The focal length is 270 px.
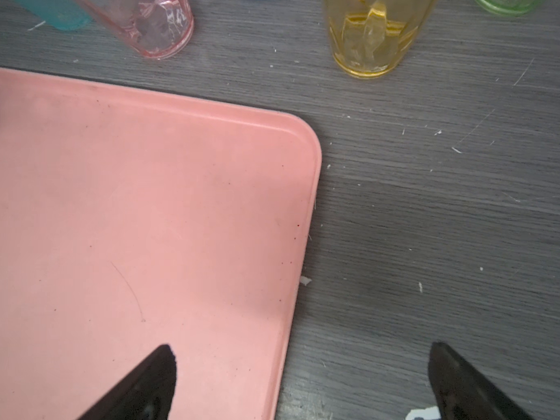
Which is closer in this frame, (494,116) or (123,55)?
(494,116)

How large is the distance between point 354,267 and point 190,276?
0.117 metres

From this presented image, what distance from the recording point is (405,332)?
6.83 inches

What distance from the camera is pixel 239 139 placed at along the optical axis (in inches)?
8.58

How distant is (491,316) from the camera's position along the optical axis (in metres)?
0.165

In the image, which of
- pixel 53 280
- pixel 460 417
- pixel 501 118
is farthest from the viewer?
pixel 53 280

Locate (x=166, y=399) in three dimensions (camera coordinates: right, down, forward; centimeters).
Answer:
(-3.5, 5.6, 9.2)

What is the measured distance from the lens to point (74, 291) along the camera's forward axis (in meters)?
0.221

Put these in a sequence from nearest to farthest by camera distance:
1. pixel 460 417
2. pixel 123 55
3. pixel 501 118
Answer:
pixel 460 417, pixel 501 118, pixel 123 55

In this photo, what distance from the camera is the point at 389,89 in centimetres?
20.4

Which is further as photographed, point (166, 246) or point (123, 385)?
point (166, 246)

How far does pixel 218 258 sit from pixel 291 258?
54 millimetres

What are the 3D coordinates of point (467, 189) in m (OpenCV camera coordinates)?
(0.133, -0.014, 0.180)

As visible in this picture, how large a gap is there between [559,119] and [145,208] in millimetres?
315

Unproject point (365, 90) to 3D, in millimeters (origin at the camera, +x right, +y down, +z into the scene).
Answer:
(69, -89, 207)

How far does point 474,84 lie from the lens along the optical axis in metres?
0.192

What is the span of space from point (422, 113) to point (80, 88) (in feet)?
0.944

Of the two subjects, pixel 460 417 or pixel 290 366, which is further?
pixel 290 366

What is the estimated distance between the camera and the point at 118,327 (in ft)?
0.688

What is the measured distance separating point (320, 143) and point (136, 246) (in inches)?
6.18

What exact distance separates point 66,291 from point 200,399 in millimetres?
126

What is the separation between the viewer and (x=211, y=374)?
7.55 inches

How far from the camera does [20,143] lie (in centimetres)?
25.5
